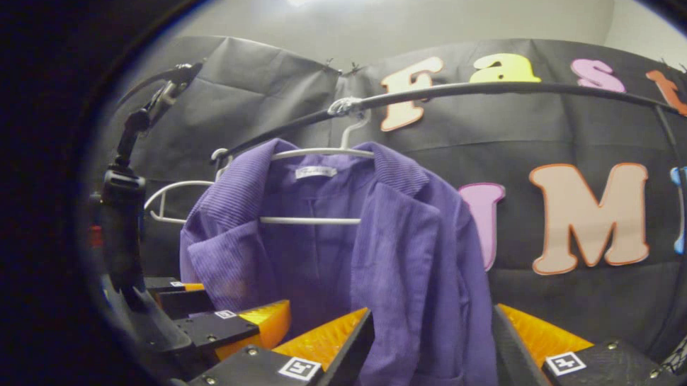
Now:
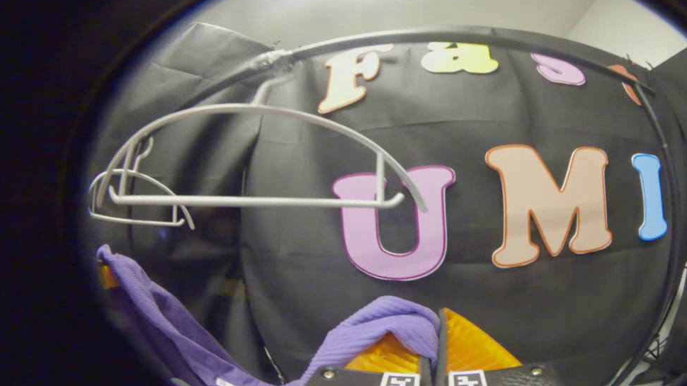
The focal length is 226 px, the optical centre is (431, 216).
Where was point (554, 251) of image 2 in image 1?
[590, 262]
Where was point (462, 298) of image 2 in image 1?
[507, 300]
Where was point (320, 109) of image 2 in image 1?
[383, 127]
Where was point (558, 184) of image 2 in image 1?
[597, 200]
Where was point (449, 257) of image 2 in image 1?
[496, 264]
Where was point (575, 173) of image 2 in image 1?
[613, 189]
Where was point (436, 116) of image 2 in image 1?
[488, 137]
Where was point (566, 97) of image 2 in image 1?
[607, 112]
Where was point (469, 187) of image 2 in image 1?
[517, 201]
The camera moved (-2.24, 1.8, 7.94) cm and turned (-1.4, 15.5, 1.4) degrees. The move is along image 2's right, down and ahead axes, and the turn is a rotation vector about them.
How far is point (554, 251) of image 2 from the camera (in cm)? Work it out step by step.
Same point in image 1: (590, 262)
Lens distortion: too large to triangulate
Depth ≈ 47.0 cm
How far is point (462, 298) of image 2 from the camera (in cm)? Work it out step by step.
Same point in image 1: (507, 300)
Lens distortion: too large to triangulate
Depth ≈ 48.4 cm
